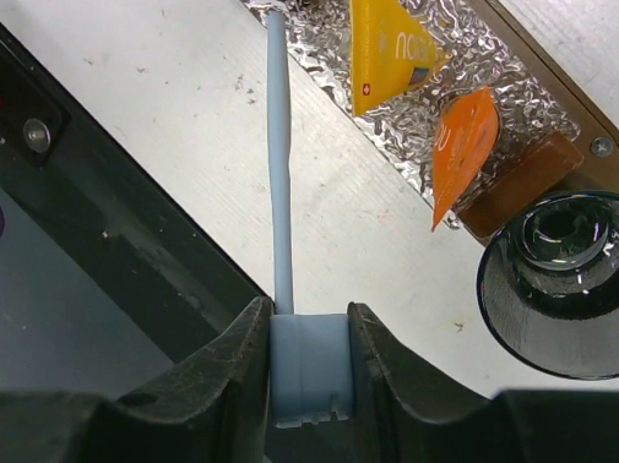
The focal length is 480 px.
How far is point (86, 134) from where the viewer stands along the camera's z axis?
0.433 m

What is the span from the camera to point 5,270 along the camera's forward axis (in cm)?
52.7

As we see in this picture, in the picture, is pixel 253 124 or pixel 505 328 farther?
pixel 253 124

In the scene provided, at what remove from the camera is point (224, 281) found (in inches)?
16.84

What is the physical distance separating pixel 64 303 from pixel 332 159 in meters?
0.341

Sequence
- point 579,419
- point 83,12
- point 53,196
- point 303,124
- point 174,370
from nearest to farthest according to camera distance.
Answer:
point 579,419, point 174,370, point 303,124, point 83,12, point 53,196

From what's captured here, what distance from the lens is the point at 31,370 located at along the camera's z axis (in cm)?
56.8

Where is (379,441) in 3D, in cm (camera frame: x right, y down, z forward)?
(1.0, 3.1, 7.0)

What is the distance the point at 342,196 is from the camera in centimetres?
36.5

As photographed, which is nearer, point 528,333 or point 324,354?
point 324,354

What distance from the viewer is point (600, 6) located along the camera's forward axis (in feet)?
0.901

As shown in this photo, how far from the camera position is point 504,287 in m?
0.230

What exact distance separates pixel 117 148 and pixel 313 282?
8.19 inches

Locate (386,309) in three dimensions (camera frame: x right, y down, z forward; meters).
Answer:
(0.061, 0.062, 0.380)

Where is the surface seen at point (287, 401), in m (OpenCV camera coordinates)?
(-0.005, 0.042, 0.117)

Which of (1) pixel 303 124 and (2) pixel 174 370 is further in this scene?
(1) pixel 303 124

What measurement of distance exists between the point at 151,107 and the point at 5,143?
177 mm

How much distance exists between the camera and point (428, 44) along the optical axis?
0.689ft

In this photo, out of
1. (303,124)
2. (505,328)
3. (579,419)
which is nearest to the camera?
(579,419)

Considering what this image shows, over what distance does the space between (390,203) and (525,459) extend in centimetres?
32.8

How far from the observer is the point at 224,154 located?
390 millimetres

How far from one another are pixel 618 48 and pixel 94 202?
42.4 centimetres

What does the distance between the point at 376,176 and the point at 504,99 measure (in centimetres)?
13.6
